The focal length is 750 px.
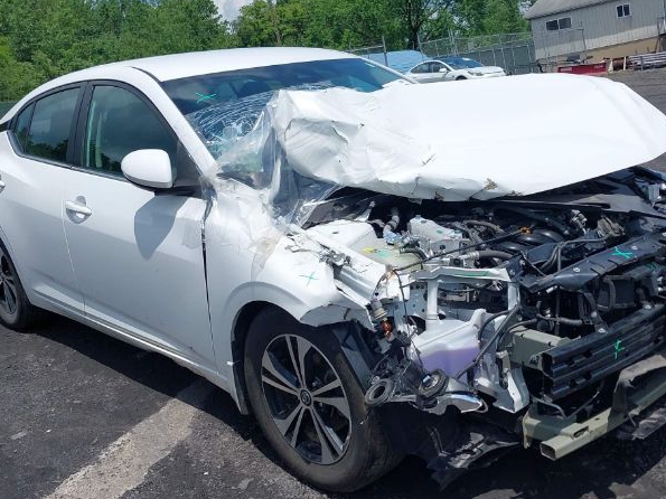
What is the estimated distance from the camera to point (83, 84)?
4.67 metres

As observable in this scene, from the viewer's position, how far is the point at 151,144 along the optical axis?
157 inches

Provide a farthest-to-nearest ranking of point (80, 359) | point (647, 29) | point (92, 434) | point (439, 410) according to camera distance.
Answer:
point (647, 29) > point (80, 359) > point (92, 434) > point (439, 410)

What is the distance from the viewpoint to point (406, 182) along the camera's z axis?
10.4 ft

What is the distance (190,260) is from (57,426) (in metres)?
1.50

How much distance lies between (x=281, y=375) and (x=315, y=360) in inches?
8.9

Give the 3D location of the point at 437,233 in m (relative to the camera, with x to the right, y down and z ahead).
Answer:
(0.43, -0.07, 3.07)

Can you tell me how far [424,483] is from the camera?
10.8 feet

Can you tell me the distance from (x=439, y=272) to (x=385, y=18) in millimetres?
59334

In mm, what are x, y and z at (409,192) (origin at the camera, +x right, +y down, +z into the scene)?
(324, -240, 3203)

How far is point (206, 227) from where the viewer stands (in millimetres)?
3486

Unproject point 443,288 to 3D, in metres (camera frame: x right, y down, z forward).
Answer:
(0.42, 0.15, 2.87)

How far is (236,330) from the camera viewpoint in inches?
135

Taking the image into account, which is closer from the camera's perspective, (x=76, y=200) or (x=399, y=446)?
(x=399, y=446)

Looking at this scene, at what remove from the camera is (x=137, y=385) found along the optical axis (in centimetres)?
471

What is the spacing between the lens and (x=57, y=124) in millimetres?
4828

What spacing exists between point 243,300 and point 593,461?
66.4 inches

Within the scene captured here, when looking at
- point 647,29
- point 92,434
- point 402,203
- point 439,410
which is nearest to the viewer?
point 439,410

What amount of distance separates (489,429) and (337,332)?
69 centimetres

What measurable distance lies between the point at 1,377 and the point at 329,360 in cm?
311

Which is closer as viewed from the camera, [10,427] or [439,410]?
[439,410]

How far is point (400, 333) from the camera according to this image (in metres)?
2.80

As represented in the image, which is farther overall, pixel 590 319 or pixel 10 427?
pixel 10 427
